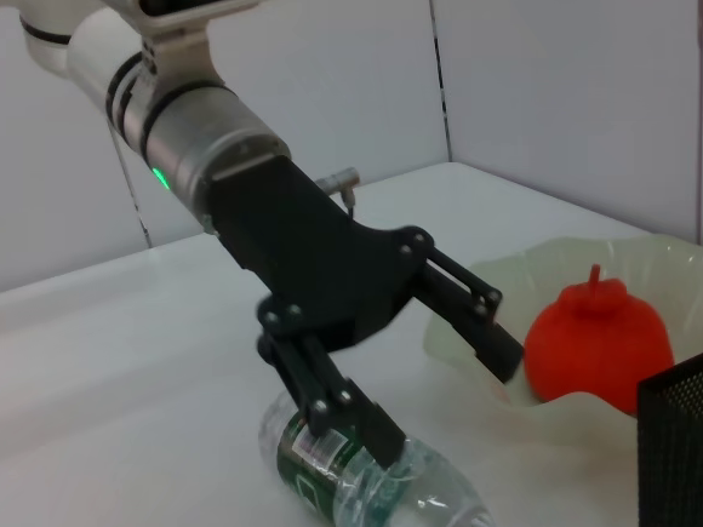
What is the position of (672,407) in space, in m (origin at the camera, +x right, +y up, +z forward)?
(0.117, -0.053, 0.268)

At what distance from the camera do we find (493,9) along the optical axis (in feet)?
2.592

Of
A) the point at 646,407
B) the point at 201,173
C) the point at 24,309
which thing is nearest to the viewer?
the point at 646,407

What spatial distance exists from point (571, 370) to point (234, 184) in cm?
23.6

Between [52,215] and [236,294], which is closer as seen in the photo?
[236,294]

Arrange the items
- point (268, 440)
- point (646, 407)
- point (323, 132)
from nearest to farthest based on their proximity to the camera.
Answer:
1. point (646, 407)
2. point (268, 440)
3. point (323, 132)

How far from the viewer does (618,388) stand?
42.5 centimetres

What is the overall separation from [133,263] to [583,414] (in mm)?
577

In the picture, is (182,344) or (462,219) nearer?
(182,344)

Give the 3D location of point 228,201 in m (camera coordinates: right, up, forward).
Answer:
(-0.052, 0.026, 0.315)

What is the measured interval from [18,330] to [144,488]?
326 mm

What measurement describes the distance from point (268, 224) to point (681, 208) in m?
0.463

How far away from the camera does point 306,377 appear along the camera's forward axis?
0.274m

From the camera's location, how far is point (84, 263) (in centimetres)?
85.2

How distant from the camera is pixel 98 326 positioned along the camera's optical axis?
69.3cm

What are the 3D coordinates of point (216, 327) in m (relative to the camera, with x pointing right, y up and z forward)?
(-0.119, -0.057, 0.647)

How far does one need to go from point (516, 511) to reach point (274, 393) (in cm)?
21.1

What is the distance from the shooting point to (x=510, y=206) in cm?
78.8

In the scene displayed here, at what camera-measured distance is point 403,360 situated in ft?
1.785

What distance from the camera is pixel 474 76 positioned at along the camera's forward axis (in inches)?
34.05

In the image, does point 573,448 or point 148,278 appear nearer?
point 573,448

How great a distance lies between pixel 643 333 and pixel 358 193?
533mm

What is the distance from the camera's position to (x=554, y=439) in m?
0.427
